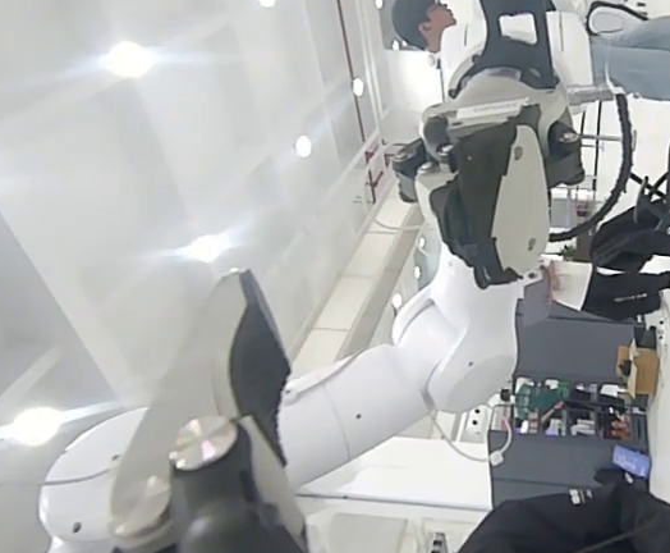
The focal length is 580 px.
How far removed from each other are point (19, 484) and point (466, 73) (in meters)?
4.18

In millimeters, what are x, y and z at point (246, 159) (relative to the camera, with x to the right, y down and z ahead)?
(-592, -902, 4731)

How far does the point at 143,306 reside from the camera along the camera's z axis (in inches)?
164.42

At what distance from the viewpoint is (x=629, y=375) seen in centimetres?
440.9

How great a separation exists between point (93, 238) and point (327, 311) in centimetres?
248.2

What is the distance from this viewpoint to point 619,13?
2.41 m

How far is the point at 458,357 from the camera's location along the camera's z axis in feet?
1.80

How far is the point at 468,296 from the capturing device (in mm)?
523

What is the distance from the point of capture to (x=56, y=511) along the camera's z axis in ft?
1.62

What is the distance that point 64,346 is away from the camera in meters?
3.93

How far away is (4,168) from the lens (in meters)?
3.45

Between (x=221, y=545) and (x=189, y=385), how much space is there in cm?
3.2

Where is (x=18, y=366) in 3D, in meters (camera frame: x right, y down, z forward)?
(-1.547, 0.452, 3.852)

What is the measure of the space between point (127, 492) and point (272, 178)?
16.523 ft

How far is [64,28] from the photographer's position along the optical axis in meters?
3.58

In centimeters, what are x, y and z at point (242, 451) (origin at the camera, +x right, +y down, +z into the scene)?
(-1.0, 2.3, 8.7)

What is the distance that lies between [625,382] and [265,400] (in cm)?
510.3
